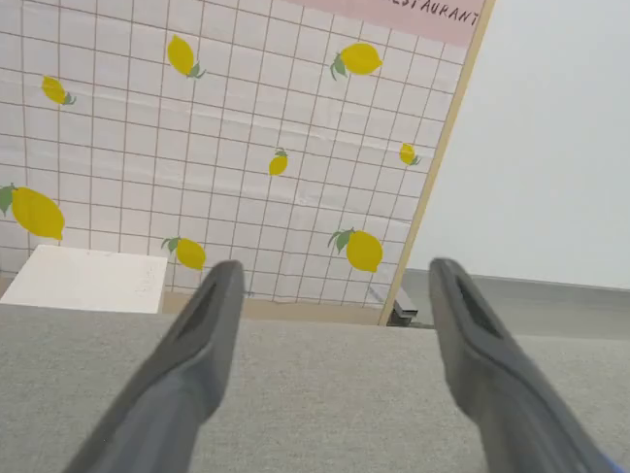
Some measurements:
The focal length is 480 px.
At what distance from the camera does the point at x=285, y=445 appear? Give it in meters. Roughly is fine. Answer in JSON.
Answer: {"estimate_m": 0.27}
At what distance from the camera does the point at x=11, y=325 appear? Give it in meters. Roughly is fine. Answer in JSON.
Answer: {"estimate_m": 0.32}
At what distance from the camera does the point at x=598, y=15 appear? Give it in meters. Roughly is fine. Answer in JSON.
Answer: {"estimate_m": 0.91}
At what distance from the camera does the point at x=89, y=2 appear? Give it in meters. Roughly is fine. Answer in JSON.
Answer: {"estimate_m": 0.62}
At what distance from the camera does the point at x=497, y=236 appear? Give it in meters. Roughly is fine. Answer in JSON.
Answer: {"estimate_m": 1.11}
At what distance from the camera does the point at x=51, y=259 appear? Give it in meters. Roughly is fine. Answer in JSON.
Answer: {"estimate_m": 0.74}
